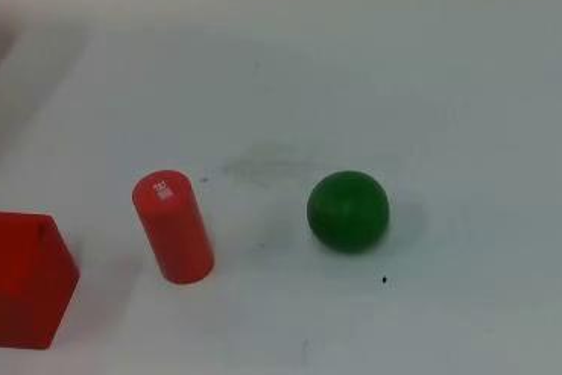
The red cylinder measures 2.8 cm across.
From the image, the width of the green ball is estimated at 4.3 cm.
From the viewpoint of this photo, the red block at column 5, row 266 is 44.6 cm away.
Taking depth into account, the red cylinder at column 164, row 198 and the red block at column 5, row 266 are 8.1 cm apart.
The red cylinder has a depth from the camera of 45.6 cm.
